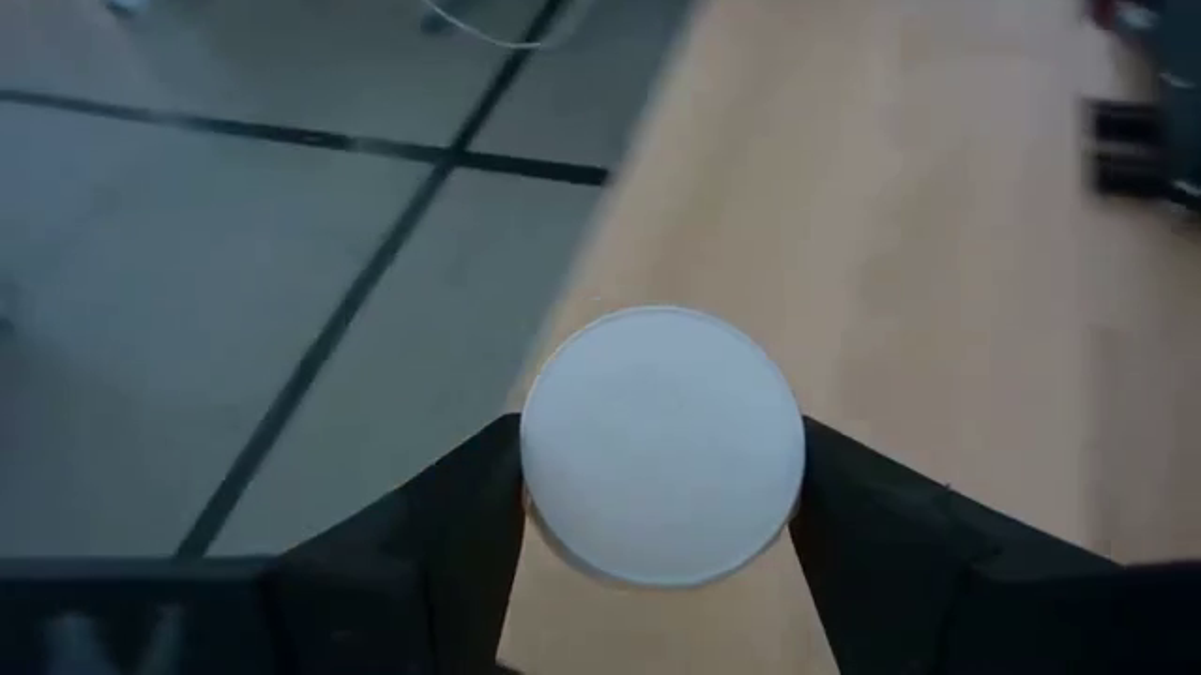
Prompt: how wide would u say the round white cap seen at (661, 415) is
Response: 4.3 cm.

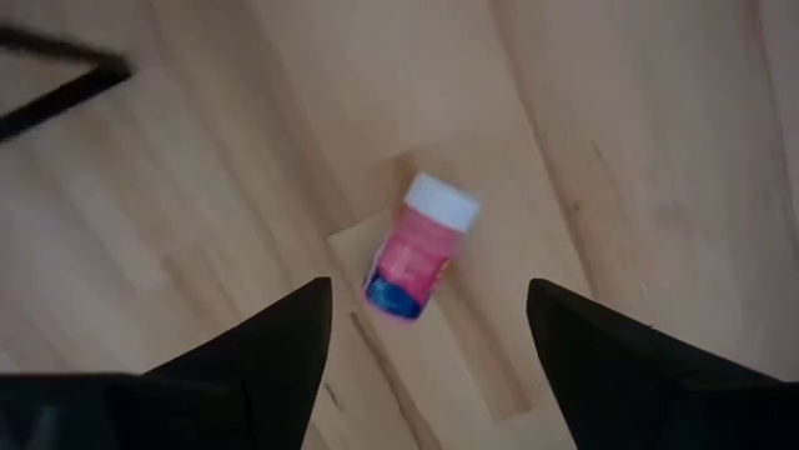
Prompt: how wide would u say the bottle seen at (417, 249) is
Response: 3.4 cm.

